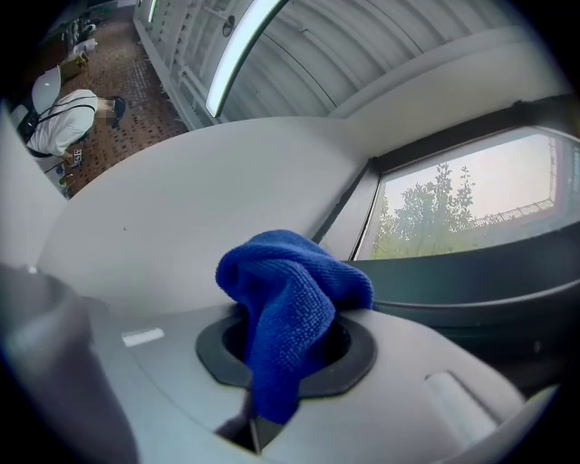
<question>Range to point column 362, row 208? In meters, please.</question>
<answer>0.360 m</answer>
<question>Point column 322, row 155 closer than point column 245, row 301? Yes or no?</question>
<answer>no</answer>
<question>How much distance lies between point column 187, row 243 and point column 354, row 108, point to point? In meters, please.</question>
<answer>0.960 m</answer>
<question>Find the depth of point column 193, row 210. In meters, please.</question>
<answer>0.150 m</answer>
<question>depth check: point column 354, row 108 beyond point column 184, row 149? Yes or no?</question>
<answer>yes</answer>
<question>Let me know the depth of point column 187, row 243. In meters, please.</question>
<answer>0.139 m</answer>
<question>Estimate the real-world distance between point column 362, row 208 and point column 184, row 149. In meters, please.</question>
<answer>0.418 m</answer>
